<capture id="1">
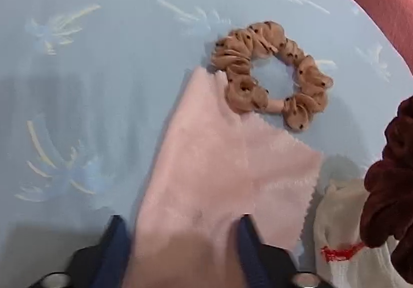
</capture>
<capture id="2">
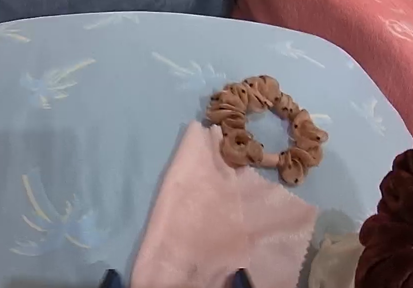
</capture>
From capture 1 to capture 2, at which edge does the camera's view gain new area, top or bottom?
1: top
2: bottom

1

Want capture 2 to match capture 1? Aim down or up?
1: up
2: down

2

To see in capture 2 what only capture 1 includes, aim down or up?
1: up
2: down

2

